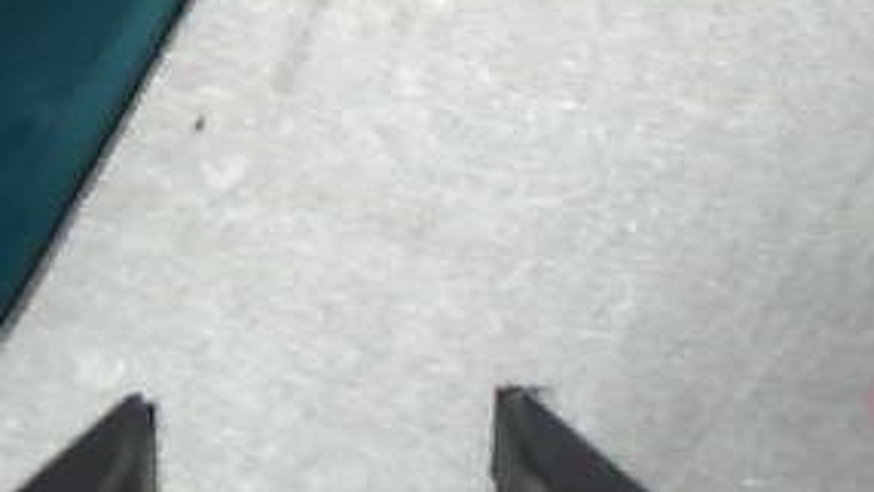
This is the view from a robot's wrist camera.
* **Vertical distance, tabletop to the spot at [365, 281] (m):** 0.000
